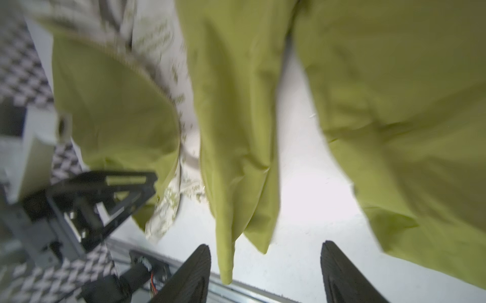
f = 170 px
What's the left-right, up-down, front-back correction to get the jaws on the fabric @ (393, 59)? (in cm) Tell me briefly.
The fabric @ (393, 59) is 12.4 centimetres right, 9.3 centimetres up and 10.6 centimetres forward.
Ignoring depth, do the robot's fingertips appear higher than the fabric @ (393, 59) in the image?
No.
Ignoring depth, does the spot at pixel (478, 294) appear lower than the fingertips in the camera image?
Yes.
